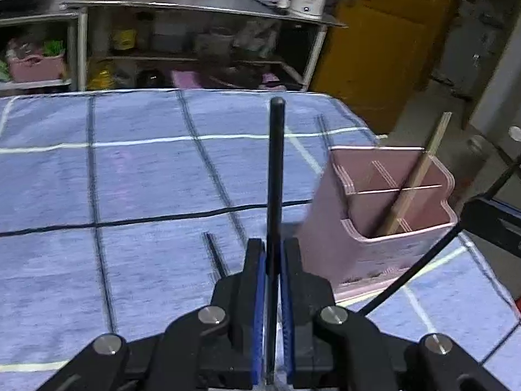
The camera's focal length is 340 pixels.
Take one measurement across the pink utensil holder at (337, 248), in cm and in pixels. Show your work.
Physical span: about 14.0 cm
Edge pixels: (376, 147), (376, 277)
Span in pixels = 277 - 147 = 130 px
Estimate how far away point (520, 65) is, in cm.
224.2
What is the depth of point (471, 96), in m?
3.43
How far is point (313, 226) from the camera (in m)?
0.35
